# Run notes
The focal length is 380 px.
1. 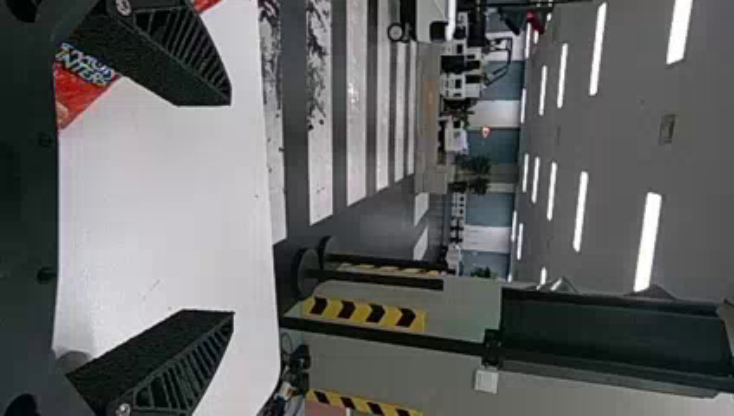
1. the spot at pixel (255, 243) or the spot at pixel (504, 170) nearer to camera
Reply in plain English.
When the spot at pixel (255, 243) and the spot at pixel (504, 170) are compared by distance to the camera, the closer is the spot at pixel (255, 243).
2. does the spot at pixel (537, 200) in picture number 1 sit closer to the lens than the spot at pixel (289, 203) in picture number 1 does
no
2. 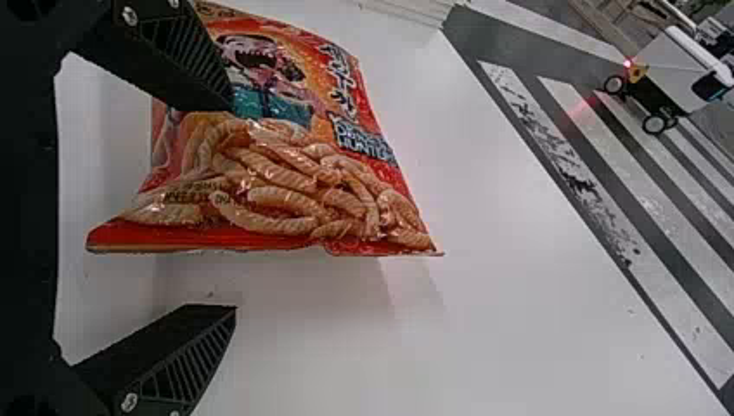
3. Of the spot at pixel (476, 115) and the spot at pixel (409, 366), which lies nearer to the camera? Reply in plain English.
When the spot at pixel (476, 115) and the spot at pixel (409, 366) are compared by distance to the camera, the closer is the spot at pixel (409, 366).
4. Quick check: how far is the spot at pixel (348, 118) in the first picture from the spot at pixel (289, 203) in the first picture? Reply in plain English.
The estimated distance from the spot at pixel (289, 203) in the first picture to the spot at pixel (348, 118) in the first picture is 1.19 m.
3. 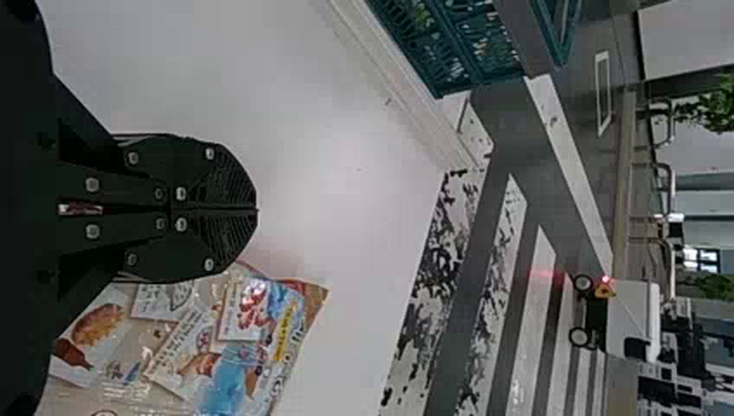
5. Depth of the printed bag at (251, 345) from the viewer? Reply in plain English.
Measured from the camera, the printed bag at (251, 345) is 0.27 m away.
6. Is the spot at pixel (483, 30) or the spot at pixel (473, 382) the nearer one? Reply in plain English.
Looking at the spot at pixel (483, 30) and the spot at pixel (473, 382), the camera sits closer to the spot at pixel (483, 30).
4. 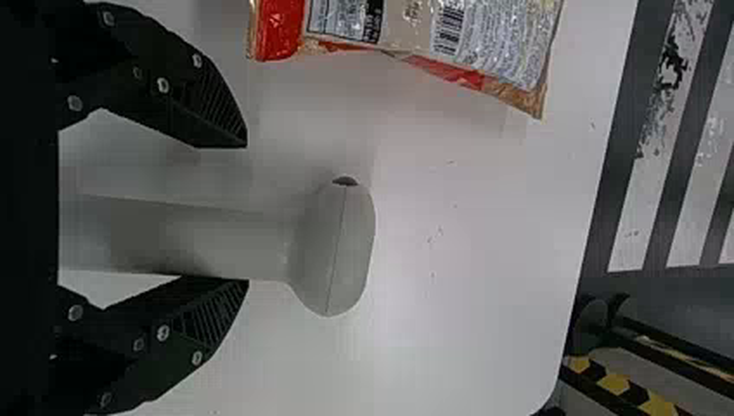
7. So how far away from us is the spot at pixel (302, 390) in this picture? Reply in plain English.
Judging by eye, the spot at pixel (302, 390) is 0.26 m from the camera.
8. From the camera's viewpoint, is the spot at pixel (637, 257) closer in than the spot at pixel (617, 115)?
no
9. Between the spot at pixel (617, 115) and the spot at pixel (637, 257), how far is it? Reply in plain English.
The distance of the spot at pixel (637, 257) from the spot at pixel (617, 115) is about 0.92 m.
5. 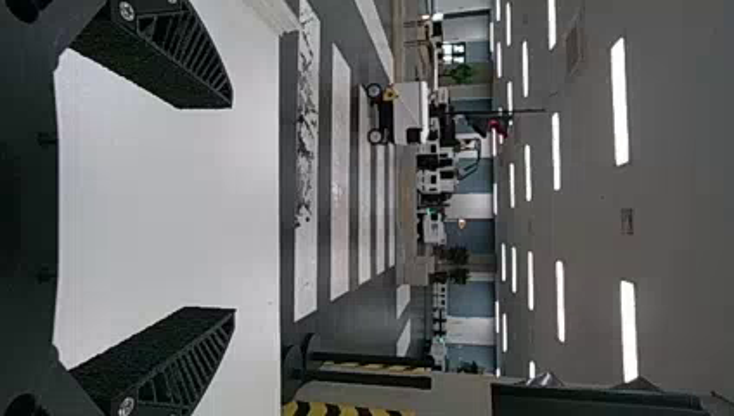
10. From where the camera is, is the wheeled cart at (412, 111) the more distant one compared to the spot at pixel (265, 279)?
yes
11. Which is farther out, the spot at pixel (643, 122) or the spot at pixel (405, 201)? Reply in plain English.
For the spot at pixel (643, 122) versus the spot at pixel (405, 201), the deeper object is the spot at pixel (405, 201).
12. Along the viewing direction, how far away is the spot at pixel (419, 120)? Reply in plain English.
The distance between the camera and the spot at pixel (419, 120) comes out to 4.43 m.
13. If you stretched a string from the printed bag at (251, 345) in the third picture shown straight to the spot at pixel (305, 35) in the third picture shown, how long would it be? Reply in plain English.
The vector from the printed bag at (251, 345) in the third picture shown to the spot at pixel (305, 35) in the third picture shown has a length of 0.26 m.
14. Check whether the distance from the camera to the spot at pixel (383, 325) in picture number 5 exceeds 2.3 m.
yes
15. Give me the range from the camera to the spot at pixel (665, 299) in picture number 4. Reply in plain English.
The z-distance from the camera to the spot at pixel (665, 299) in picture number 4 is 2.52 m.
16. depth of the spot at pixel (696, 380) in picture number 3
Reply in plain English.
The spot at pixel (696, 380) in picture number 3 lies at roughly 7.26 m from the camera.
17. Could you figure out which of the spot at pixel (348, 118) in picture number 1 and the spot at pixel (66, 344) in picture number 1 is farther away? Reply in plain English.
Comparing how far the spot at pixel (348, 118) in picture number 1 and the spot at pixel (66, 344) in picture number 1 are from the camera, the farther is the spot at pixel (348, 118) in picture number 1.
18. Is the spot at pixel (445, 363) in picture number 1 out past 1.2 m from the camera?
yes
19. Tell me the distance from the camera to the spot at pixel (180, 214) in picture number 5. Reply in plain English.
Seen from the camera, the spot at pixel (180, 214) in picture number 5 lies at a depth of 0.40 m.
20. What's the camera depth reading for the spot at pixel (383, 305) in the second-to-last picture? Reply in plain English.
The depth at the spot at pixel (383, 305) in the second-to-last picture is 0.28 m.
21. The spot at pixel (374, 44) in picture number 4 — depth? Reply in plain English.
Measured from the camera, the spot at pixel (374, 44) in picture number 4 is 0.18 m away.
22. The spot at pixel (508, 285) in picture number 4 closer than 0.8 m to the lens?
yes
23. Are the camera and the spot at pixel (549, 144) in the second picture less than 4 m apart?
yes
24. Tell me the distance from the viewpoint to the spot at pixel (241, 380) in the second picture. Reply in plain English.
The camera sees the spot at pixel (241, 380) in the second picture at a depth of 0.18 m.
